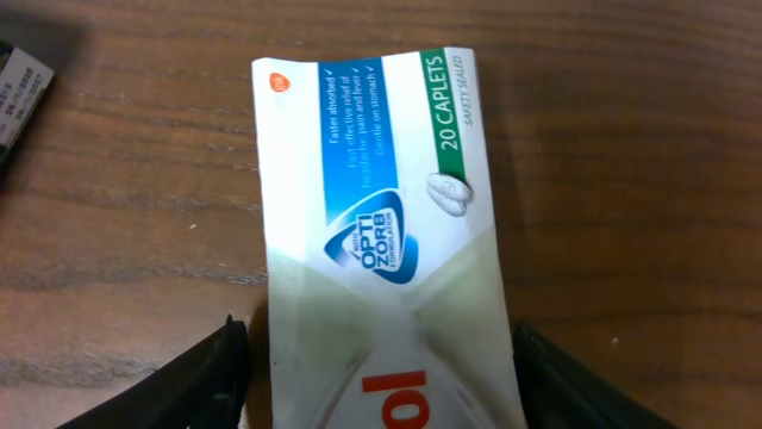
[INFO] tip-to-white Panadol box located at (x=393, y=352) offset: right 0.1 inches, up 0.6 inches, back 0.6 inches
